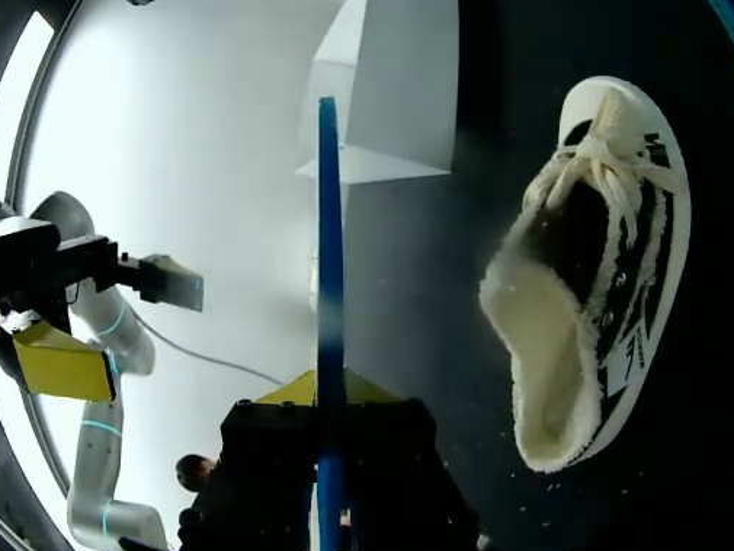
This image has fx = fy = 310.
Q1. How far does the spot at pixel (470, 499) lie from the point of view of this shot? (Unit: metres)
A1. The spot at pixel (470, 499) sits about 0.252 m away.

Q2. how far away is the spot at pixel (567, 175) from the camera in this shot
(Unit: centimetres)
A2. Around 13.1 cm.

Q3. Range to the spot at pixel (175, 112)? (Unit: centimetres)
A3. Its depth is about 122.3 cm.

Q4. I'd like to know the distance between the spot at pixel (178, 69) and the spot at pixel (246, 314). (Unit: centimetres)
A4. 145.5 cm or so.

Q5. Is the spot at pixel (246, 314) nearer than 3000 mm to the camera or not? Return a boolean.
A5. true

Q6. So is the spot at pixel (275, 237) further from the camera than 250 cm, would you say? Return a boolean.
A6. false

